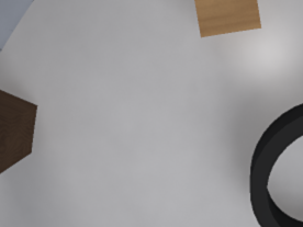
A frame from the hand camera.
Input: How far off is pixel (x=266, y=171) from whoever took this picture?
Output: Roughly 0.17m.
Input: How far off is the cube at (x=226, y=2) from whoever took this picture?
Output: Roughly 0.15m.
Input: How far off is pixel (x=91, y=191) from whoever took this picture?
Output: Roughly 0.23m.
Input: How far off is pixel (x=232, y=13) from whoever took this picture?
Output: Roughly 0.15m.
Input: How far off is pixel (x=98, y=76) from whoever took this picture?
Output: Roughly 0.21m.
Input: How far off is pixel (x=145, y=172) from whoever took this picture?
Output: Roughly 0.22m.
